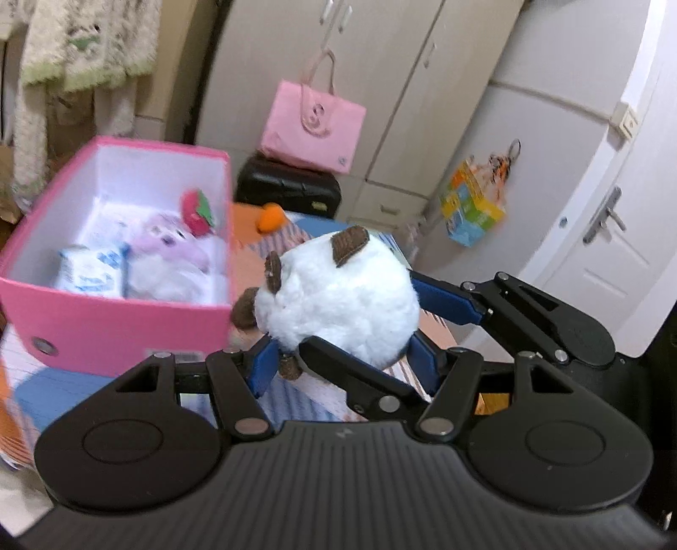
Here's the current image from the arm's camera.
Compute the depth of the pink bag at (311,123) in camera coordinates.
roughly 0.960 m
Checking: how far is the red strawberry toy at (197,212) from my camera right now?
roughly 0.379 m
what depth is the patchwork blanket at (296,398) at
roughly 0.278 m
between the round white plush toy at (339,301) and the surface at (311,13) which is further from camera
the surface at (311,13)
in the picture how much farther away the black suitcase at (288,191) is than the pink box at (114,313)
roughly 0.813 m
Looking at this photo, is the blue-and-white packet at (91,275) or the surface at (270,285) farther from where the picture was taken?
the blue-and-white packet at (91,275)
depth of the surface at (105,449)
roughly 0.041 m
